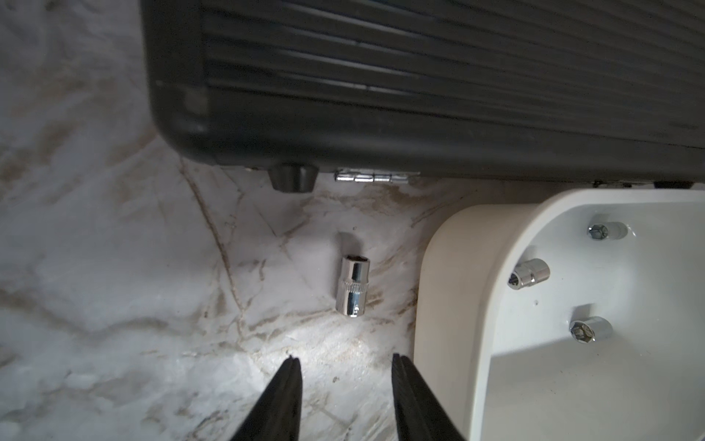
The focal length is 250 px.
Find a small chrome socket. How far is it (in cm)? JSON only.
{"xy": [353, 286], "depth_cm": 13.1}
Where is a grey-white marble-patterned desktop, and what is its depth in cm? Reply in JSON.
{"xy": [152, 286], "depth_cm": 11.6}
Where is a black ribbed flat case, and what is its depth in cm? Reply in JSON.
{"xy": [419, 96], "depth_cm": 7.5}
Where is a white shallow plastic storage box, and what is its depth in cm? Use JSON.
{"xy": [450, 286], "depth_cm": 11.8}
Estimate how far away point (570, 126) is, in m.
0.10
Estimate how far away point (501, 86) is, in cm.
8.4
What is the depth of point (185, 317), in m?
0.12
